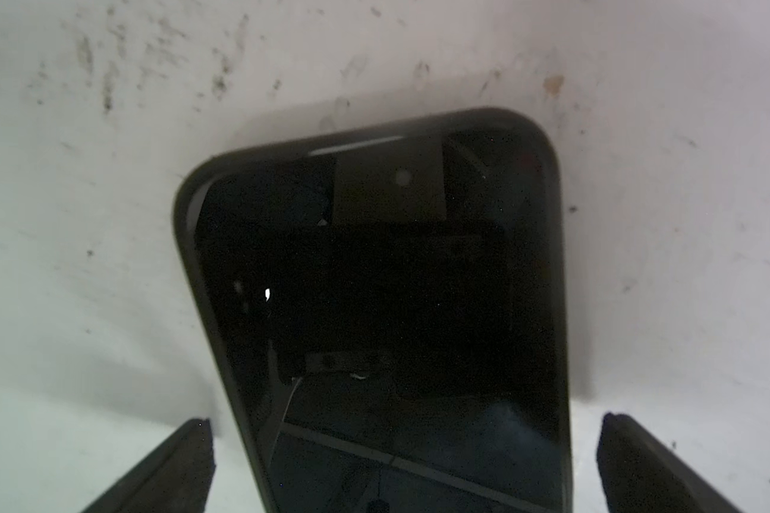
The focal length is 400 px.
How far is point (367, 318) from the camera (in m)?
0.091
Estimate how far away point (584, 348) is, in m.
0.101
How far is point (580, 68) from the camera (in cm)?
8.2
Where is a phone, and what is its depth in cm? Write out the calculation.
Position in the image: (371, 250)
Edge pixels: (213, 352), (564, 339)
Span in pixels = sqrt((564 - 213)^2 + (352 - 339)^2) = 351 px
Real span ≈ 7.9 cm
Distance = focal length * real span / span in pixels = 400 * 7.9 / 351 = 9.0 cm
